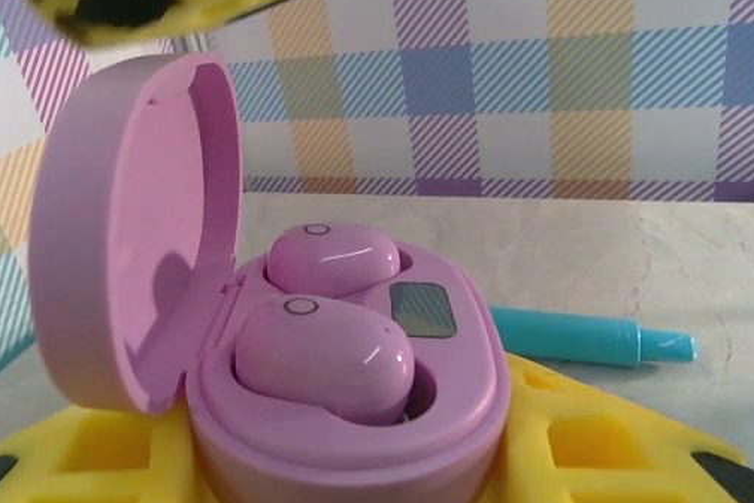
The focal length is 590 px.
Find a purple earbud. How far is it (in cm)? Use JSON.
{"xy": [333, 355], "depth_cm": 6.3}
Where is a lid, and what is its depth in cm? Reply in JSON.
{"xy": [135, 215], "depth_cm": 7.6}
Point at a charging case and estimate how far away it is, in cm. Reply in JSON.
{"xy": [141, 297], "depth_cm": 7.6}
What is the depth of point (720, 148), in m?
0.64
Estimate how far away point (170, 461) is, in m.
0.06
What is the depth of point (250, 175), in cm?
90.0
